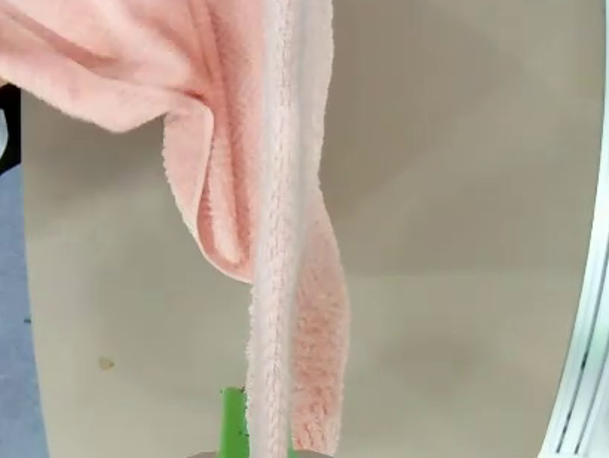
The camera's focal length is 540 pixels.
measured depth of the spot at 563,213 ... 0.476 m.
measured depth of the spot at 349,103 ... 0.489 m.
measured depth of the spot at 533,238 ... 0.485 m.
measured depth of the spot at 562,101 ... 0.460 m.
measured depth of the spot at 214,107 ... 0.455 m.
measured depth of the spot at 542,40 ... 0.452 m.
